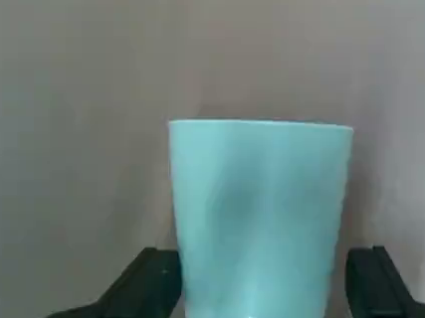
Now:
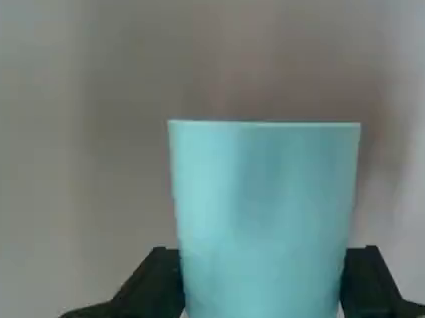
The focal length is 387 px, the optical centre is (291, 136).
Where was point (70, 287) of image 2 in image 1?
out of view
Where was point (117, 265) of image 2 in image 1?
out of view
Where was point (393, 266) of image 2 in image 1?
out of view
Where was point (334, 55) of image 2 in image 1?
out of view
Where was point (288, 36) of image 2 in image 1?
out of view
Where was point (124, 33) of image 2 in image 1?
out of view
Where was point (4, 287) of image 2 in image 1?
out of view
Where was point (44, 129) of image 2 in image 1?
out of view
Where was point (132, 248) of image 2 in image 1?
out of view
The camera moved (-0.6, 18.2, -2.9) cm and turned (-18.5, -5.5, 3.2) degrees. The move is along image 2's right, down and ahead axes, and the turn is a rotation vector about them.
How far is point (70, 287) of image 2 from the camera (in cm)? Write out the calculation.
Match in image 1: out of view, so can't triangulate
Estimated depth ≈ 32.4 cm
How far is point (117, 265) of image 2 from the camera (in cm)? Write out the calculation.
Match in image 1: out of view, so can't triangulate
Estimated depth ≈ 30.9 cm
